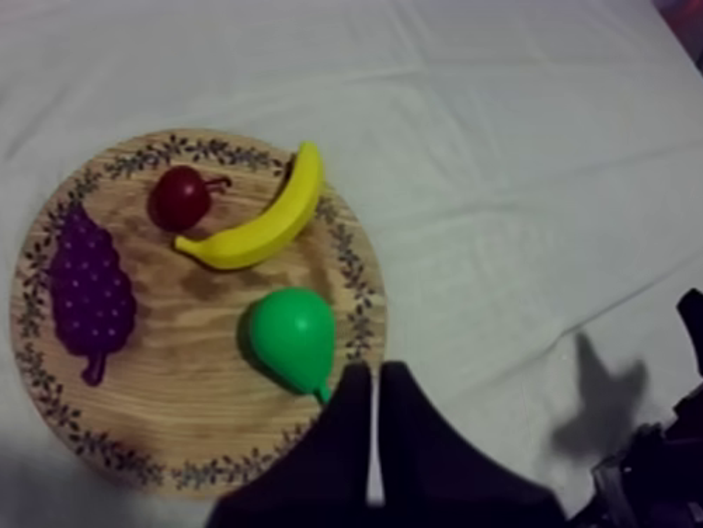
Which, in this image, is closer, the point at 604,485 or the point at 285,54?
the point at 604,485

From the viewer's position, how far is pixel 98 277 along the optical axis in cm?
37.8

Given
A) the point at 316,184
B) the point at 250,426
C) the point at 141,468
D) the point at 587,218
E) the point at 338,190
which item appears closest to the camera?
the point at 141,468

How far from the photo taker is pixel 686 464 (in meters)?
0.434

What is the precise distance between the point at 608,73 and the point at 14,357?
0.906 m

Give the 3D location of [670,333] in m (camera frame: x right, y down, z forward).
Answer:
(0.429, 0.093, 0.637)

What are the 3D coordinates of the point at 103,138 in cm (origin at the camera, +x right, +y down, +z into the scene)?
(-23.6, -11.9, 46.7)

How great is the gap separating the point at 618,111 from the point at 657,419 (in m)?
0.475

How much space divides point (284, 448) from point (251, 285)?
0.142m

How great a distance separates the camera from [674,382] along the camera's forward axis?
0.611m

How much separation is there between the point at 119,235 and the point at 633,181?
677 millimetres

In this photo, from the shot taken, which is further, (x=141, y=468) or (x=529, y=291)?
(x=529, y=291)

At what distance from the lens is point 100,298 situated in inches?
14.63

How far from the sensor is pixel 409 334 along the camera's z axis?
19.84 inches

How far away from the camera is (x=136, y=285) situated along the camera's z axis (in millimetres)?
434

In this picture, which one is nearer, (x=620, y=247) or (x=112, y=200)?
(x=112, y=200)

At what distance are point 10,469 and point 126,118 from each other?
1.107 ft

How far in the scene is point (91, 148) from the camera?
0.461 meters

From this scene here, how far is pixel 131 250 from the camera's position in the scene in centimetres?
44.2

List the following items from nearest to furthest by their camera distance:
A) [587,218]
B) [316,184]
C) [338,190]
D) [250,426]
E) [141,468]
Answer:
[141,468], [250,426], [316,184], [338,190], [587,218]

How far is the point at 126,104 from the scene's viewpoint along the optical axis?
19.19 inches

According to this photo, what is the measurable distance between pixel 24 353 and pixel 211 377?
0.521 feet

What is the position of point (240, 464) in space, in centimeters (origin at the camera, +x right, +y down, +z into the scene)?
(-8.9, 16.0, 40.7)
